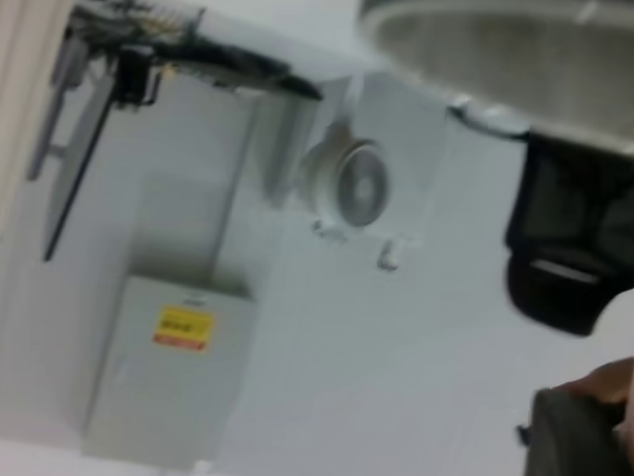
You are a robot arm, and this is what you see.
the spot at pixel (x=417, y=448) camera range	126.8 in.
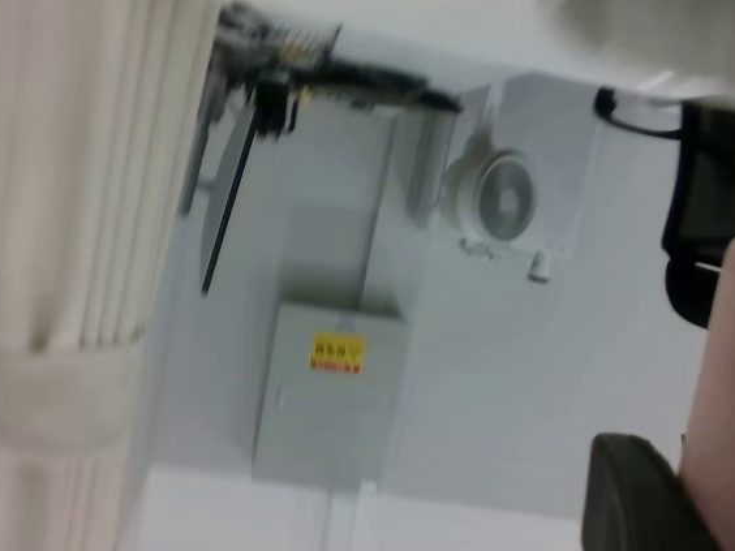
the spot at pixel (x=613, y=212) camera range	118.2 in.
